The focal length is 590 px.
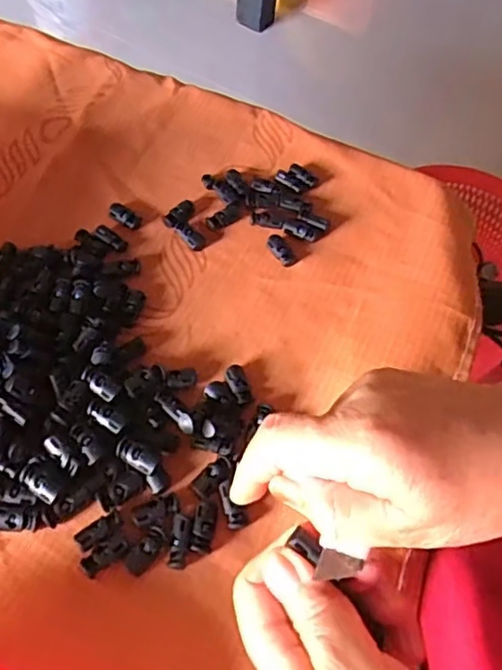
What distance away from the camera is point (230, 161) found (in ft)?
1.662

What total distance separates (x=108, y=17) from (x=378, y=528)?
1.707 meters

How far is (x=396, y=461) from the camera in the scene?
24.5 cm

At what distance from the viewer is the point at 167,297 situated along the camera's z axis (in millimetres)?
436

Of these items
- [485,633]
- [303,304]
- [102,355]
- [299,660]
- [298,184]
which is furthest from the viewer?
[298,184]

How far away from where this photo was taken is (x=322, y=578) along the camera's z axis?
26.4 cm

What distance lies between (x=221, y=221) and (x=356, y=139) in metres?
1.836

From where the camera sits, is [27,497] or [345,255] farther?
[345,255]

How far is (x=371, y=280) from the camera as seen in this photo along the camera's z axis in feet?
1.490

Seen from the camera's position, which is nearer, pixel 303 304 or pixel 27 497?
pixel 27 497

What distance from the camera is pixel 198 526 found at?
35.5 centimetres

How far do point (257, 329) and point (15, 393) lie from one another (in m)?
0.167

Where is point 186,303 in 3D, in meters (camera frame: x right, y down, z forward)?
(-0.048, -0.025, 0.434)

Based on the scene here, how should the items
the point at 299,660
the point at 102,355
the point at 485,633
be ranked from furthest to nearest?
1. the point at 102,355
2. the point at 485,633
3. the point at 299,660

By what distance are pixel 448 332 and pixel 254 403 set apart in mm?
147

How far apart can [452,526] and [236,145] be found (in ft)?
1.227

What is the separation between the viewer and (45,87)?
53.1cm

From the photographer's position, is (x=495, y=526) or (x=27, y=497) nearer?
(x=495, y=526)

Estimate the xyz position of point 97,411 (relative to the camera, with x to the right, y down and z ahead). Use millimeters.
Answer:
(-96, 46, 374)

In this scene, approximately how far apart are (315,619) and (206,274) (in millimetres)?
257

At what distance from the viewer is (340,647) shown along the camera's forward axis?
9.54 inches

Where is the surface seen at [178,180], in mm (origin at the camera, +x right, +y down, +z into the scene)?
(-62, -133, 489)

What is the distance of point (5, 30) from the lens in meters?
0.557
